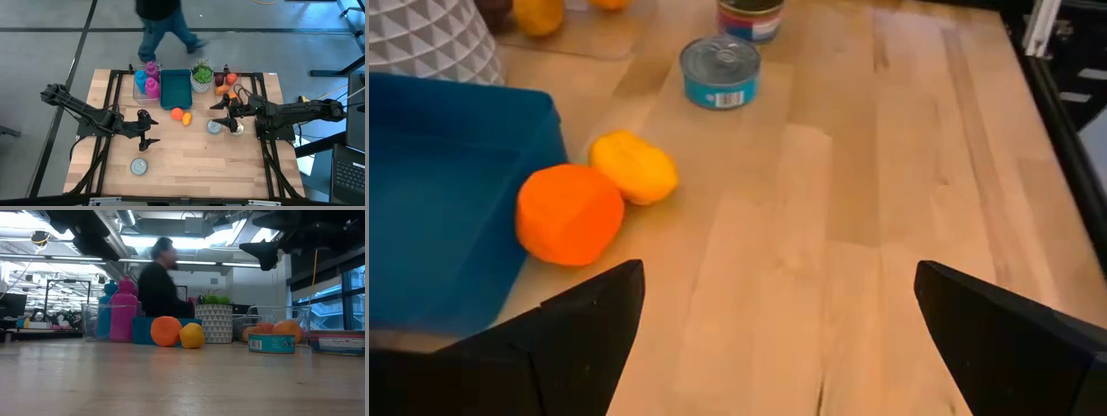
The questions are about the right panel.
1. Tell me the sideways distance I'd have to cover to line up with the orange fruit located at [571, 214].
130 mm to the left
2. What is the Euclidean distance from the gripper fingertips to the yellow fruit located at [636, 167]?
About 225 mm
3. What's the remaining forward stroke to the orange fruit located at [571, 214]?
About 148 mm
